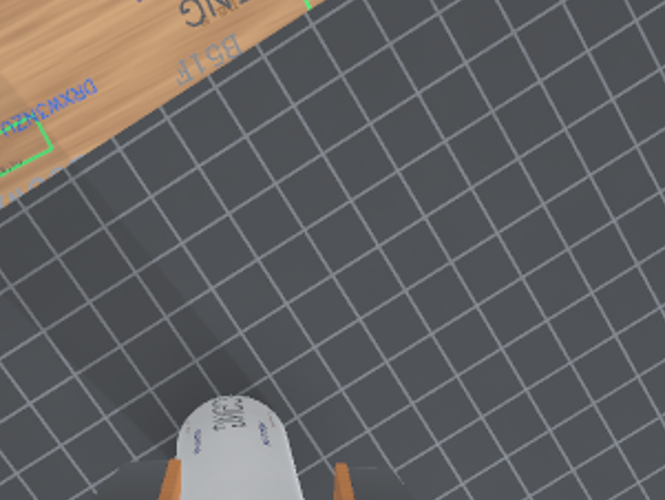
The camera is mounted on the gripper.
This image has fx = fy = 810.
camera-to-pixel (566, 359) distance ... 41 cm
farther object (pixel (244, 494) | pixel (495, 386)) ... pixel (495, 386)
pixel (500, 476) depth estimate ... 41 cm
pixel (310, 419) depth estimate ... 39 cm
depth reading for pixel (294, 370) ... 39 cm
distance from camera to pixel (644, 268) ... 41 cm
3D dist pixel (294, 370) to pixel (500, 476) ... 12 cm
